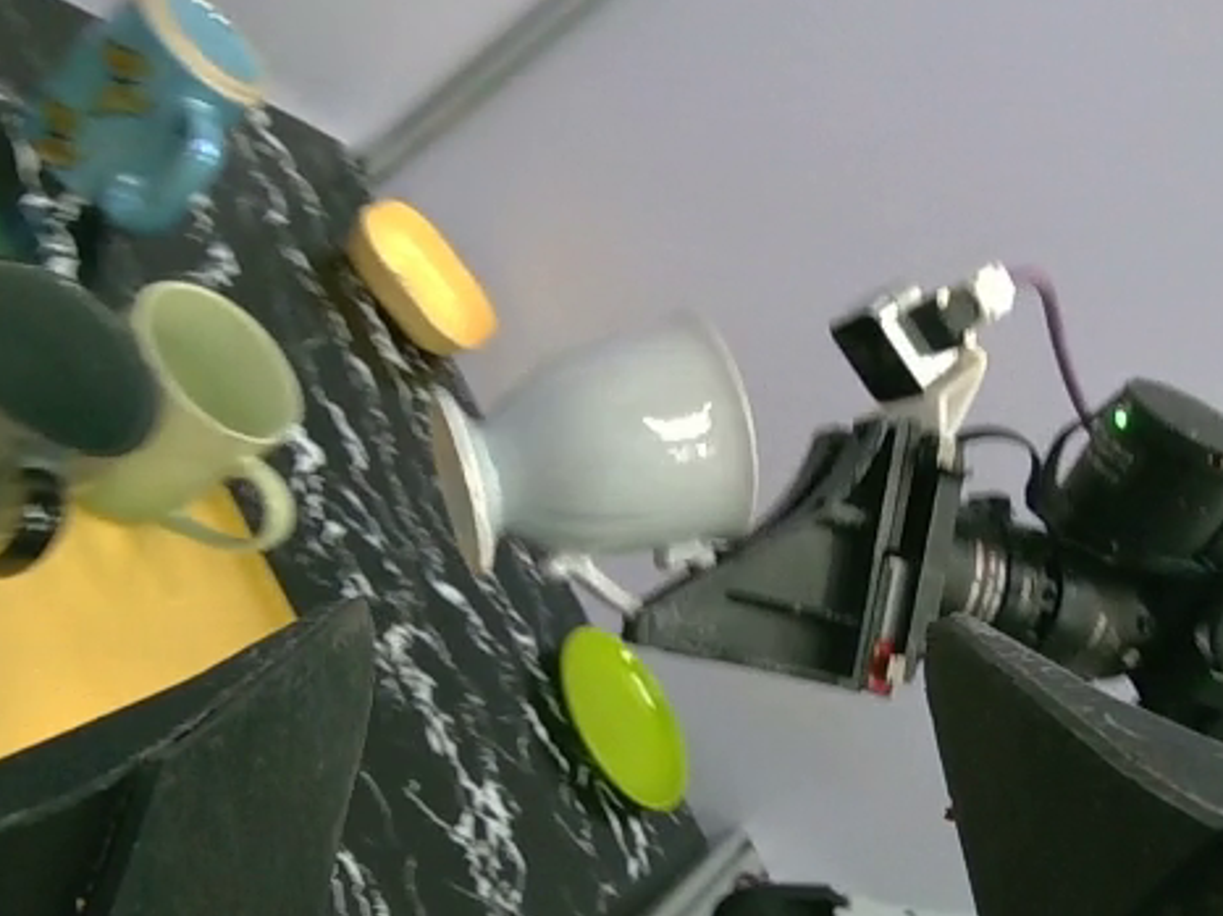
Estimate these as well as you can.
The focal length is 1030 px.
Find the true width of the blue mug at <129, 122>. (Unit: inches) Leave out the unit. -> 4.0
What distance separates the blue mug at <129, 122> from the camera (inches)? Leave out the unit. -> 22.2
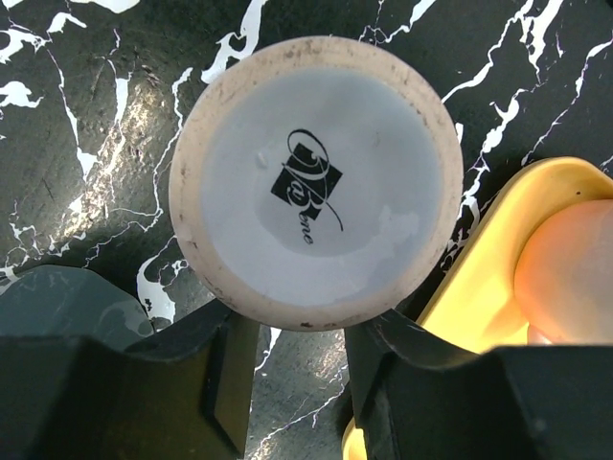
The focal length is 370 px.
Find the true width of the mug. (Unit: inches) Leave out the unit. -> 2.5
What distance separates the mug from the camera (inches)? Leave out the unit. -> 3.2
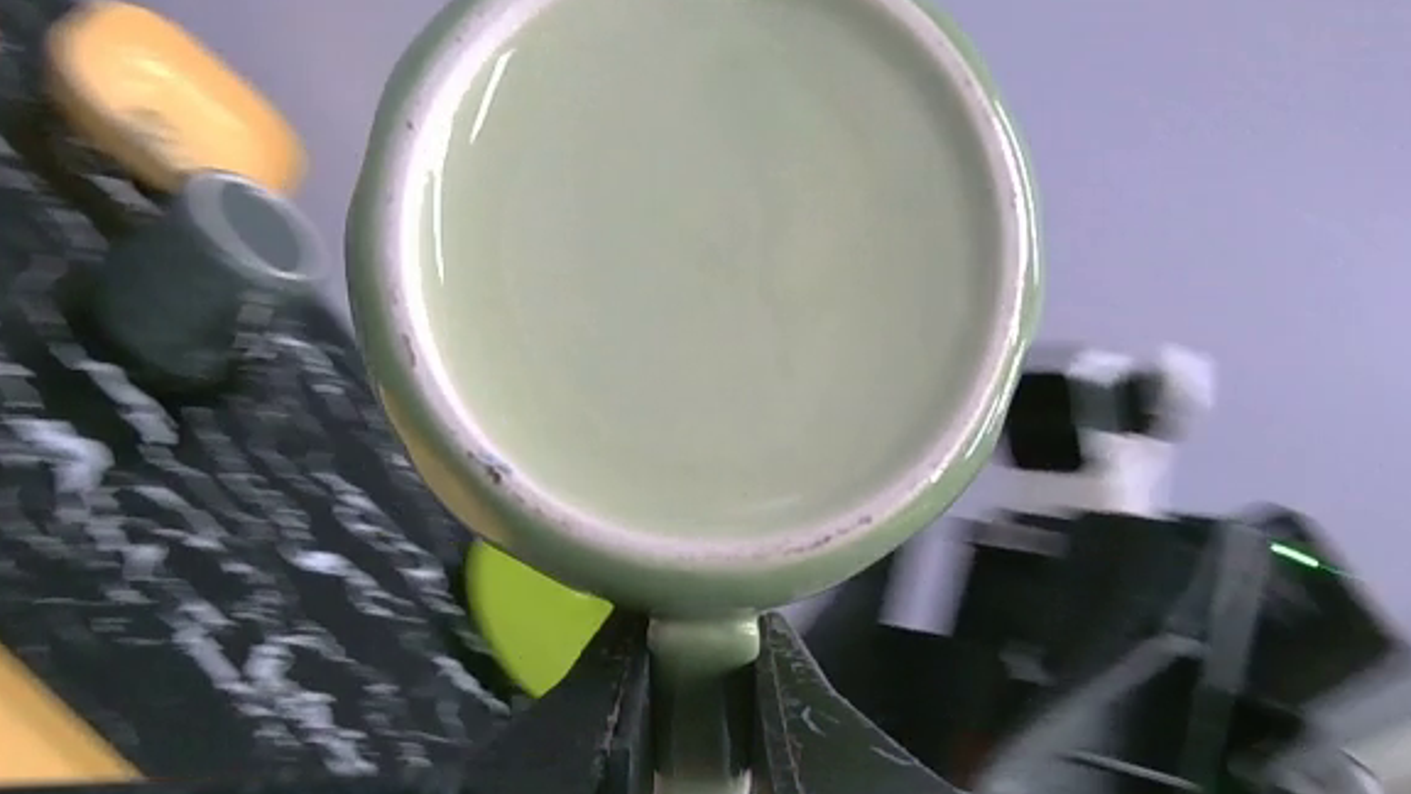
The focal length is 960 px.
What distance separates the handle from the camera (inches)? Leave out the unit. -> 4.7
